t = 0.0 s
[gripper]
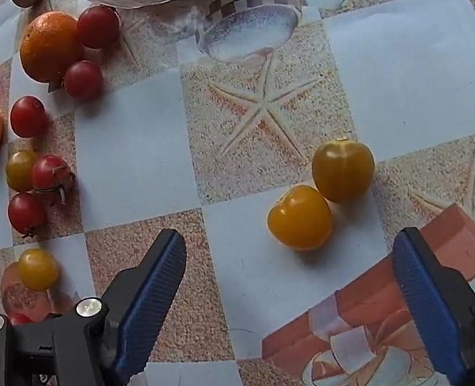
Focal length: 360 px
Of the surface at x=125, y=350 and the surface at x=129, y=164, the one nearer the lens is the surface at x=125, y=350.
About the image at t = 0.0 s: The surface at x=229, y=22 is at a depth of 15 cm.
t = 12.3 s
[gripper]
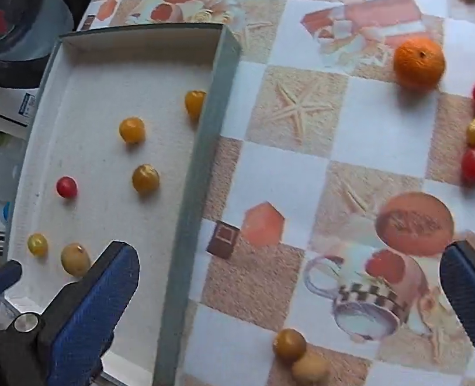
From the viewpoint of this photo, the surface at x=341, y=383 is 22 cm away.
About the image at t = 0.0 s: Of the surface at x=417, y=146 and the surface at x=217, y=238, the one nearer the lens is the surface at x=417, y=146.
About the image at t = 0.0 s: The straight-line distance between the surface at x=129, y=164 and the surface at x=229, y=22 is 8 cm.
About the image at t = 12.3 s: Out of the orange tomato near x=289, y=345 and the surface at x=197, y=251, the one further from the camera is the surface at x=197, y=251.
